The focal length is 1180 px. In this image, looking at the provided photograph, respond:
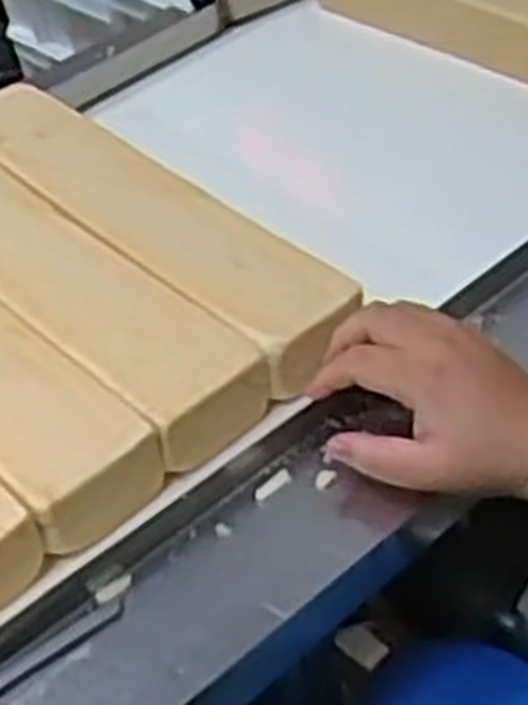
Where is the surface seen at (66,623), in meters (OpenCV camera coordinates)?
(-0.098, 0.134, 0.591)

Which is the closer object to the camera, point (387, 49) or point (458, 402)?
point (458, 402)

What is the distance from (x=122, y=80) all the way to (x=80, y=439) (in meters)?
0.427

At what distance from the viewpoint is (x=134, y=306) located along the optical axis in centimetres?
70.2

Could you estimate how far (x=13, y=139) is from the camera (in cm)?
83.2

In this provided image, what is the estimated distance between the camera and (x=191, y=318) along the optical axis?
2.221ft

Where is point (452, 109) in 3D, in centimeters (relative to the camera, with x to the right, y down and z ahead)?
(14.8, -19.0, 91.5)

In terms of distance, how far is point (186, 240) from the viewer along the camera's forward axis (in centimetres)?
72.9

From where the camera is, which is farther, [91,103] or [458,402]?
[91,103]

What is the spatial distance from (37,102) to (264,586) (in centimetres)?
42.8

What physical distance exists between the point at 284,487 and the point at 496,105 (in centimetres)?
41.4

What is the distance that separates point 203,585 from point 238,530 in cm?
3.6

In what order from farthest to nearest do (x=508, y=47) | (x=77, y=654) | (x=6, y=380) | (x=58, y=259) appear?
(x=508, y=47), (x=58, y=259), (x=6, y=380), (x=77, y=654)

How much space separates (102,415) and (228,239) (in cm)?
15.0

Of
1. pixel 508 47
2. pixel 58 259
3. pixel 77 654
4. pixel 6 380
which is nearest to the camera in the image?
pixel 77 654

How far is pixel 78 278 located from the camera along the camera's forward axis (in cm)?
72.4

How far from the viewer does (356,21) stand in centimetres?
99.2

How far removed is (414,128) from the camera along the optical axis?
91.9cm

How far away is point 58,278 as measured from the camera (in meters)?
0.724

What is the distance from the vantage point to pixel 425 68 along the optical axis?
93.8 cm

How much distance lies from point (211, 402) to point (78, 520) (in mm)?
94

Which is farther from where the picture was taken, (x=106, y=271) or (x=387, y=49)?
(x=387, y=49)

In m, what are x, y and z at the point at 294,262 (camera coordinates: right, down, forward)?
(0.019, -0.054, 0.710)
